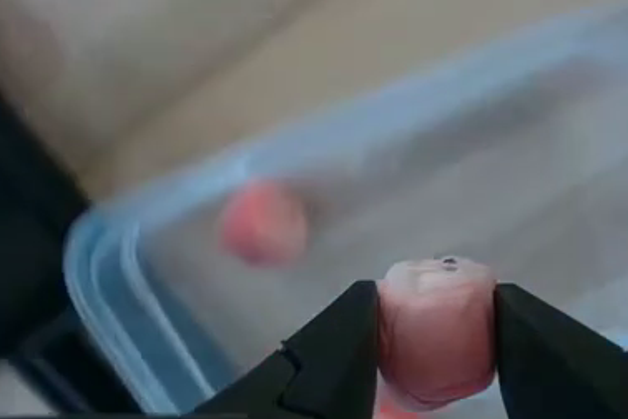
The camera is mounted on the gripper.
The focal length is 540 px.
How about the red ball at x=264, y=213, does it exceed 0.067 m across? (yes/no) no
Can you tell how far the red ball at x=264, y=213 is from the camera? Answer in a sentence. The depth is 0.19 m.
